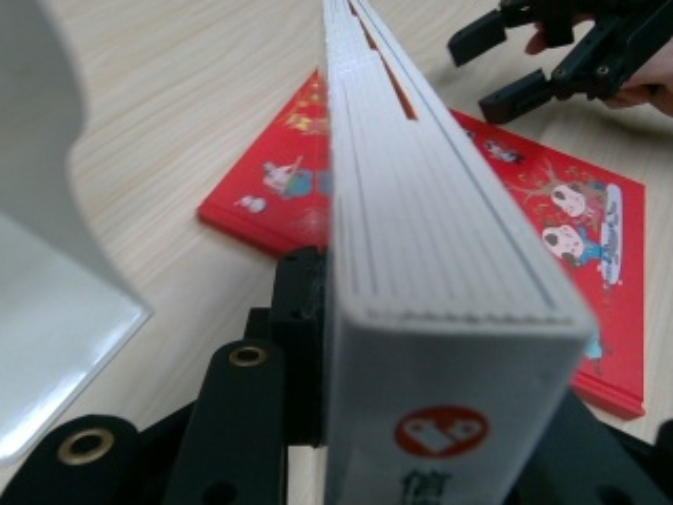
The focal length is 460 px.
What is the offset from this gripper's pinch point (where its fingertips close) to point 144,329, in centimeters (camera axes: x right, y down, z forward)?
(-9.6, 2.9, 10.1)

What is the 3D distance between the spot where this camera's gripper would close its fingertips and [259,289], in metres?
0.132

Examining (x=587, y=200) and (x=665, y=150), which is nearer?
(x=587, y=200)

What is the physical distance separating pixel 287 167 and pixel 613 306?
0.656ft

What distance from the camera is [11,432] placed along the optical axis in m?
0.180

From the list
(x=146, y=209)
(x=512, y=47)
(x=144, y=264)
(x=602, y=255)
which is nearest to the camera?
(x=144, y=264)

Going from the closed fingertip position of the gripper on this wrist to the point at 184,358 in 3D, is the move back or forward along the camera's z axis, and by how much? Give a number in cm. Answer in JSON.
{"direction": "forward", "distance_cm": 9.6}

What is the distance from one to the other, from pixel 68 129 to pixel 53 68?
0.023 m

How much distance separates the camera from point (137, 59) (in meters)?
0.329

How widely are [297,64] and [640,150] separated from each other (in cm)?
27.4

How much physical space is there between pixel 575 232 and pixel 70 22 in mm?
395

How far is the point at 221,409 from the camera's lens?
0.062 m

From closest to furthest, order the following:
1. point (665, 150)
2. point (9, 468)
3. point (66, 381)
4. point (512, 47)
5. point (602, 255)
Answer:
point (9, 468), point (66, 381), point (602, 255), point (665, 150), point (512, 47)

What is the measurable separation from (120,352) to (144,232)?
0.070 m

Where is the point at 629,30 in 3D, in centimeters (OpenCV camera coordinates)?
(16.2, -12.3, 26.1)

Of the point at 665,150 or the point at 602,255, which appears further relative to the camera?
the point at 665,150

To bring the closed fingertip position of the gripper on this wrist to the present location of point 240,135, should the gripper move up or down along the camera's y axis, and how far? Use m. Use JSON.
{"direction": "up", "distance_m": 0.085}

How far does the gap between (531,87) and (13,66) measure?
0.269m

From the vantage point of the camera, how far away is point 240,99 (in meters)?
0.322

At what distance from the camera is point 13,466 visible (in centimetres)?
17.4

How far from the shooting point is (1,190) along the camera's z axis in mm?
207

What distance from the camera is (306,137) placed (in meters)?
0.294

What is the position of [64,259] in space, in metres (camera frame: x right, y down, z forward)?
(-0.139, 0.004, 0.225)

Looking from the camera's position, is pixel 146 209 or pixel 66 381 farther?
pixel 146 209

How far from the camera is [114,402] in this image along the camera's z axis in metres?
0.194

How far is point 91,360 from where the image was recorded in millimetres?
201

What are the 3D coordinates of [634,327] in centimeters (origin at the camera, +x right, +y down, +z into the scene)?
(15.9, 4.0, 25.2)
